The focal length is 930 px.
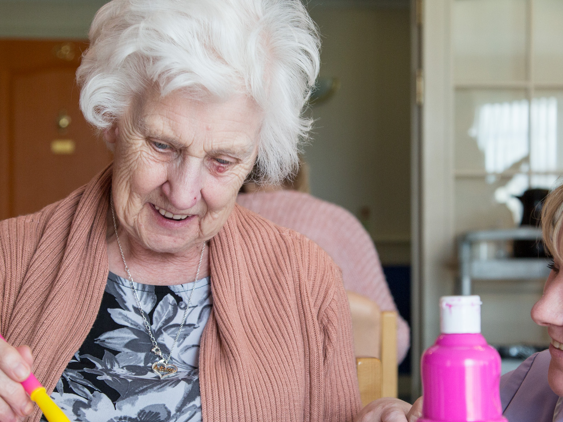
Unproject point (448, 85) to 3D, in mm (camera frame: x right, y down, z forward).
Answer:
(805, -606, 4458)

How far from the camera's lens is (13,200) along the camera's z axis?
678 cm

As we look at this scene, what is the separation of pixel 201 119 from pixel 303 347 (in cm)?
37

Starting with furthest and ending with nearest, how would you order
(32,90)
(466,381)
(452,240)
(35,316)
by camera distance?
(32,90) → (452,240) → (35,316) → (466,381)

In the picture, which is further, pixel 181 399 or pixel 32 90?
pixel 32 90

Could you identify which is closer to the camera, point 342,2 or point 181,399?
point 181,399

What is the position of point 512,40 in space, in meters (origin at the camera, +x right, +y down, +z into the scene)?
(1.14, -0.84, 4.54)

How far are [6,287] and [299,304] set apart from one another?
0.41 metres

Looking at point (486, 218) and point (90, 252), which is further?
point (486, 218)

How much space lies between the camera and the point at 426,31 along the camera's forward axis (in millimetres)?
4444

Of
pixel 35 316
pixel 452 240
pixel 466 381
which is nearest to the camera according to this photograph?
pixel 466 381

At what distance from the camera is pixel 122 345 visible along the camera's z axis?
132 cm

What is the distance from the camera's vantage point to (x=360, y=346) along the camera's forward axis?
2.05m

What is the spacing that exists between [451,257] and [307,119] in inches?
124

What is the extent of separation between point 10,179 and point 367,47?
9.06ft

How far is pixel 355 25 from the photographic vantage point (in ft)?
22.5

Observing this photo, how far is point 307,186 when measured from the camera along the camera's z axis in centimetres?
314

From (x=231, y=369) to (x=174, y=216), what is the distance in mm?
230

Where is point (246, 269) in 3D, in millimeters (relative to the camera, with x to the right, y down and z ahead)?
(-53, 88, 1397)

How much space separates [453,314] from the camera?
0.72 meters

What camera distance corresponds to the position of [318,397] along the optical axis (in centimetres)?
134

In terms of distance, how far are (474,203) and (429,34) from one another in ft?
2.80

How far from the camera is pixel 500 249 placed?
448 cm
